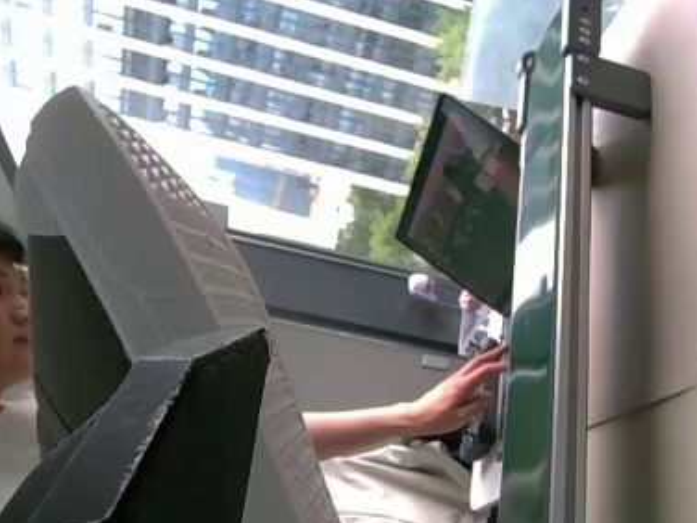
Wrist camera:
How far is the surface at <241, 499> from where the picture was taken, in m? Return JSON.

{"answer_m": 0.09}

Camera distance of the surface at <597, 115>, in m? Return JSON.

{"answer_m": 0.60}

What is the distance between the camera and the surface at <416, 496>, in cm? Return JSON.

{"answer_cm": 124}

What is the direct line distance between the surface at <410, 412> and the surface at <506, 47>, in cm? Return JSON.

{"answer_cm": 47}

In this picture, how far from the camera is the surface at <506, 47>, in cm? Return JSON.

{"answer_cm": 91}

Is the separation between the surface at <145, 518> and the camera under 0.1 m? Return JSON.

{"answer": true}

